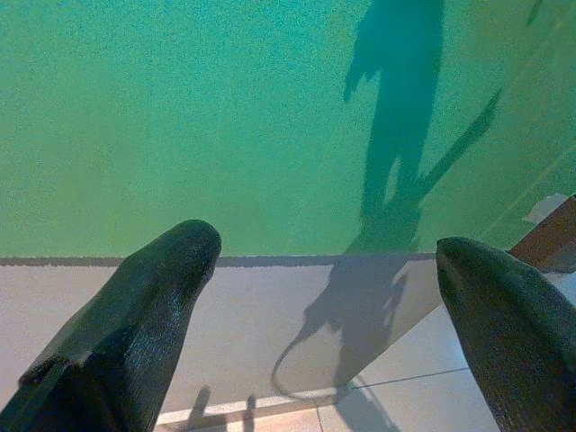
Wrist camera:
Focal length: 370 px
Pixel (401, 165) — depth?
=> about 277 millimeters
Pixel (401, 165) and pixel (400, 85): distance?
=> about 67 millimeters
Give me the direct distance from pixel (305, 63) to pixel (170, 237).
=> about 156 millimeters
